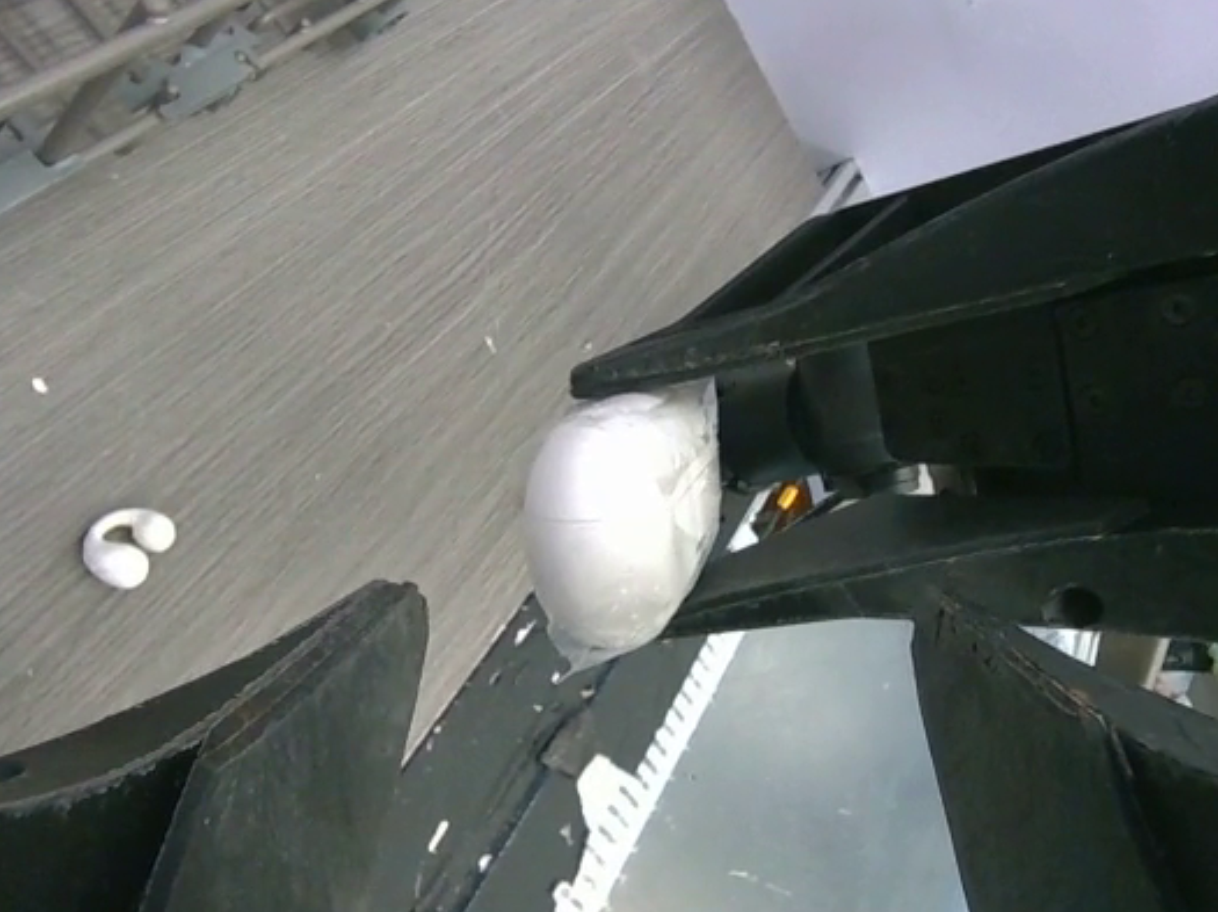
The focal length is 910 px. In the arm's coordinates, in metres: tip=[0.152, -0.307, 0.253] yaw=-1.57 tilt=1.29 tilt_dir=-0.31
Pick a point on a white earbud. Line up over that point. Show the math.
White earbud: pixel (119, 562)
Where the gripper would land: (666, 597)
Gap right in the image ~ -0.019 m
Gap up in the image ~ 0.033 m
Image right, in the arm's axes = (cos(yaw), sin(yaw)) = (cos(-1.57), sin(-1.57)) = (0.001, -1.000)
Image up, in the arm's axes = (-sin(yaw), cos(yaw)) = (1.000, 0.001)
Move = gap right * image right + gap up * image up = -0.019 * (0.001, -1.000) + 0.033 * (1.000, 0.001) = (0.033, 0.019) m
New position = tip + move = (0.152, -0.307) + (0.033, 0.019) = (0.185, -0.288) m
Length of the move = sqrt(0.033**2 + 0.019**2) = 0.038 m
Lined up before the move (within 0.02 m)? 0.038 >= 0.02, so no
